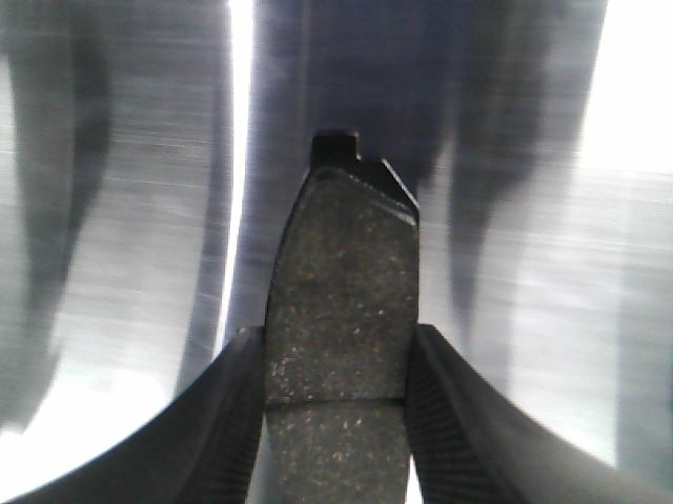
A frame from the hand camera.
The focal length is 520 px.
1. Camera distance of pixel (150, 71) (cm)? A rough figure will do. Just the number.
17
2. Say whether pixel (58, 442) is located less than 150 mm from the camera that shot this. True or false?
False
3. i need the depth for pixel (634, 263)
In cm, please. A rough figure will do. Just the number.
16
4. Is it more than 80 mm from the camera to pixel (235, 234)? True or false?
True
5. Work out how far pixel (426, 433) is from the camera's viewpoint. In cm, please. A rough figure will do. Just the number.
10
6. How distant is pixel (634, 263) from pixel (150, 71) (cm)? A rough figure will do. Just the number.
16
